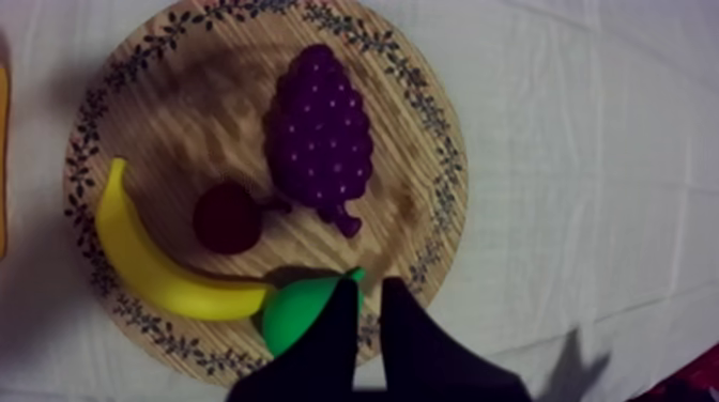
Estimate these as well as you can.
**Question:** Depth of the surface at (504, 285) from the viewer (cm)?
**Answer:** 38.8 cm

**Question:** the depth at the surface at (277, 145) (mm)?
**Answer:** 272 mm

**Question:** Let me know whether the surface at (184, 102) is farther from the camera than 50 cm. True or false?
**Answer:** false

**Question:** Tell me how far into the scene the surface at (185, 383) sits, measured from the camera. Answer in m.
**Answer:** 0.306 m

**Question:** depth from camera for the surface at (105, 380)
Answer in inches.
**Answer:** 11.2 in

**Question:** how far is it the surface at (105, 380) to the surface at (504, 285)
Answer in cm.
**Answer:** 38.4 cm

